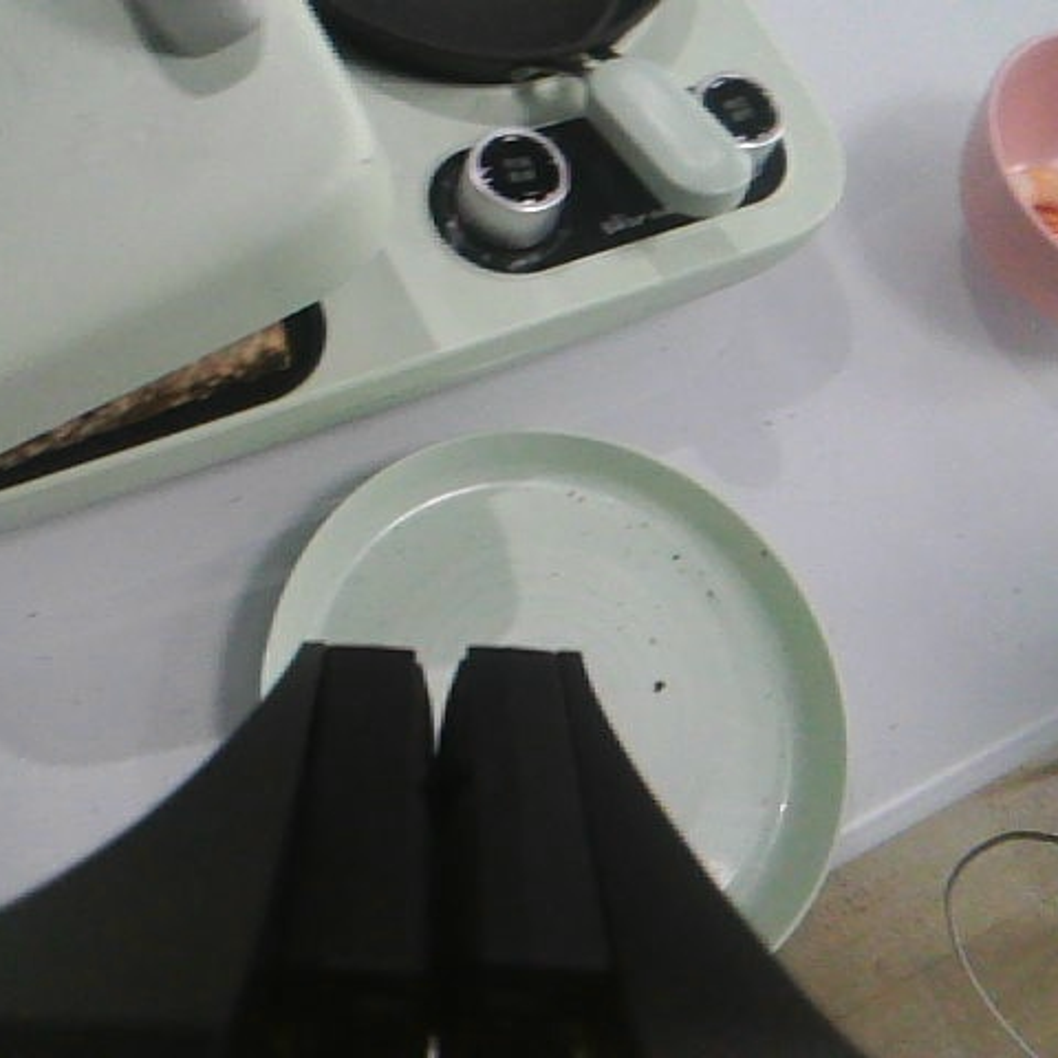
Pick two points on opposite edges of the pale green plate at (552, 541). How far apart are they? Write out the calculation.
True size ≈ 17.9 cm
Opposite edges: (335, 509), (844, 770)
Size in pixels = √((844 - 335)² + (770 - 509)²) = 572 px
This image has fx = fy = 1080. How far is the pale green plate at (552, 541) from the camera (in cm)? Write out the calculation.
Depth = focal length · true size / size in pixels = 1080 · 17.9 / 572 = 33.8 cm
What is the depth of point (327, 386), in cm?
31.5
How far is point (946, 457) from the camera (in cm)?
41.2
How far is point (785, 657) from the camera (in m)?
0.36
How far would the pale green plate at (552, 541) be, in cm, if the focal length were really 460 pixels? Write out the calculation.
Depth = focal length · true size / size in pixels = 460 · 17.9 / 572 = 14.4 cm
